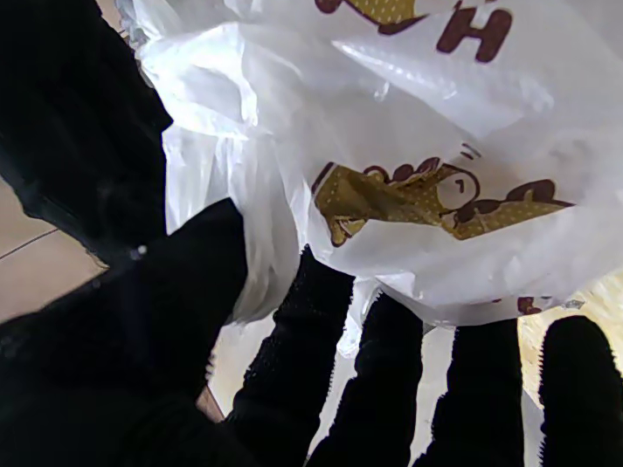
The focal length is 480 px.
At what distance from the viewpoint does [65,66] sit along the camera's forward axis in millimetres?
157

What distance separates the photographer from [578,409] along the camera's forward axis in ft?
0.349

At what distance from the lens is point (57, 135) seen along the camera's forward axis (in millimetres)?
154

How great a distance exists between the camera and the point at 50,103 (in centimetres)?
15.4

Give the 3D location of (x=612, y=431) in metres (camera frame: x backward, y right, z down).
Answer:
(-0.102, 0.066, 0.043)

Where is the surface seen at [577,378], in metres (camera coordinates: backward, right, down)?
(-0.111, 0.063, 0.034)

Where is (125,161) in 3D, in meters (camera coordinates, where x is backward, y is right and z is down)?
(-0.163, -0.063, -0.024)

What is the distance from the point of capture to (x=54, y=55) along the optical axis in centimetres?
15.4

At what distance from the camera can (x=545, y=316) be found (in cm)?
39.3

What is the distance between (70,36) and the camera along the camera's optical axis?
0.156m

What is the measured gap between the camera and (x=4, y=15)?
14.2 centimetres

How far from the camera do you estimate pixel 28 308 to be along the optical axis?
2.113 feet
